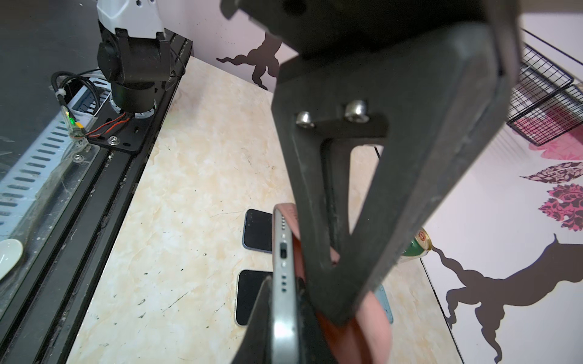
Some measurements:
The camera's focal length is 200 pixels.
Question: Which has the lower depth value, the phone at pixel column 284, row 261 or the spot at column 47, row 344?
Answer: The phone at pixel column 284, row 261

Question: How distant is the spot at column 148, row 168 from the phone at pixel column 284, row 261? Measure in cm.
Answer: Around 35.2 cm

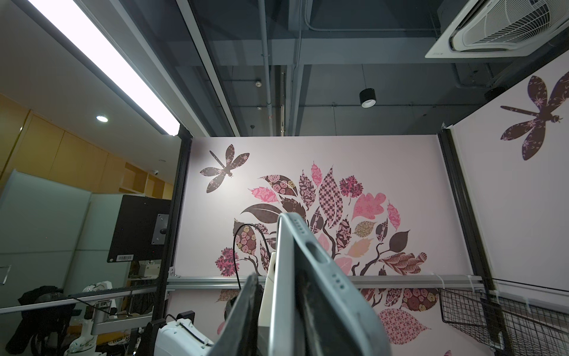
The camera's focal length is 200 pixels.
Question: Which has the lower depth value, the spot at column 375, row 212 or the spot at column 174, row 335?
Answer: The spot at column 174, row 335

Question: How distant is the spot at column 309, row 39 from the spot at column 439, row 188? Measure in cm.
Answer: Around 195.0 cm

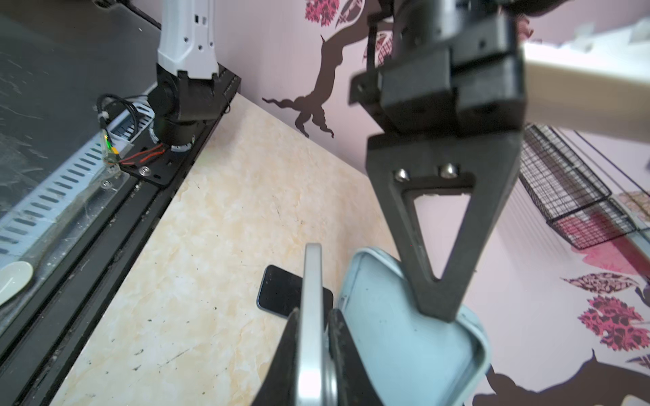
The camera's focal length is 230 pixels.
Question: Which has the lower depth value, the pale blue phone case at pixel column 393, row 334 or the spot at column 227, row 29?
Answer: The pale blue phone case at pixel column 393, row 334

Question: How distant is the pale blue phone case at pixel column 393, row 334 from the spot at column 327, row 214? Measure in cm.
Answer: Around 44.9 cm

